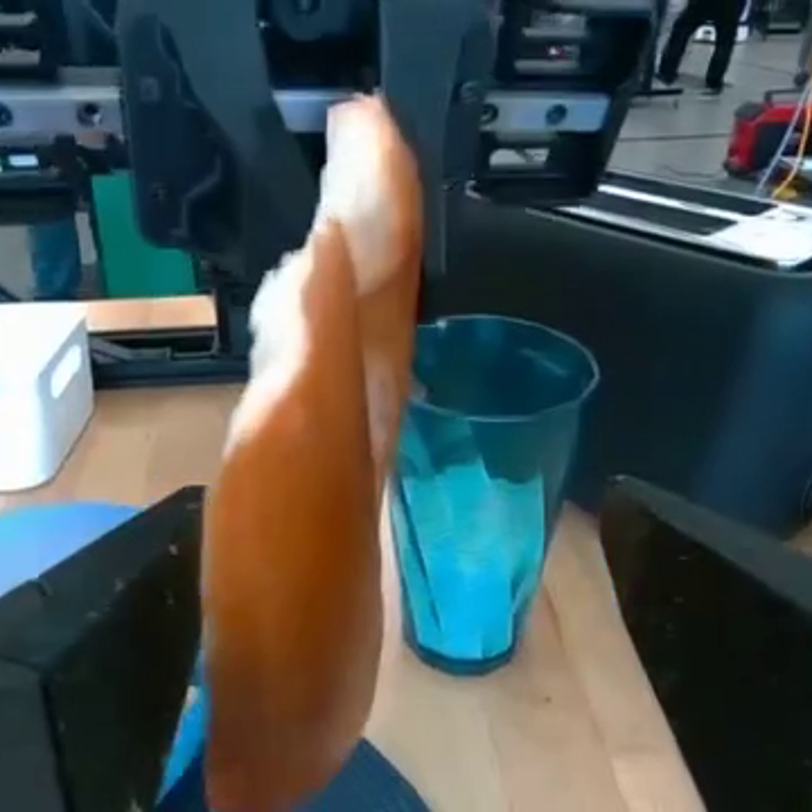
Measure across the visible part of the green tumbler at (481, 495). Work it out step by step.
Physical size ≈ 16.9 cm
Opposite edges: (451, 670), (513, 319)
Size in the image = √((513 - 451)² + (670 - 319)²) = 356 px
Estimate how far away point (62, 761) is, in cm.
6.2
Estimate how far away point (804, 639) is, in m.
0.066
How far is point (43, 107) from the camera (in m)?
0.168
